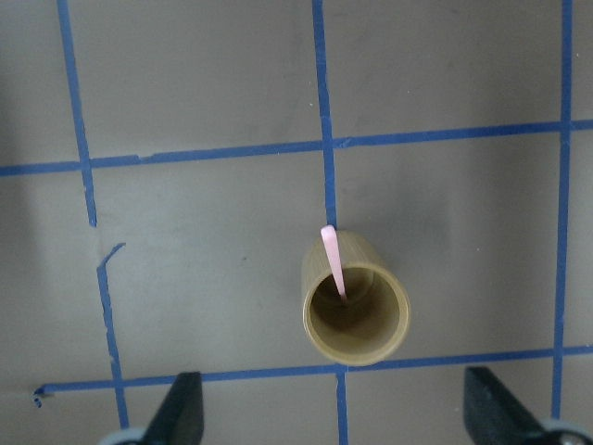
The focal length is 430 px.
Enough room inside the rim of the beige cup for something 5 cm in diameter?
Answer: Yep.
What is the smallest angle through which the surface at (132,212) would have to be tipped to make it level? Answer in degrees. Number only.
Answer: 0
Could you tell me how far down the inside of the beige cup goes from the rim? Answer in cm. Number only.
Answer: 12
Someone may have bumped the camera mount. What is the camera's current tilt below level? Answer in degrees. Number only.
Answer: 80
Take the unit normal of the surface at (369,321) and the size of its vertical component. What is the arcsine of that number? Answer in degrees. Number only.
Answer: 1
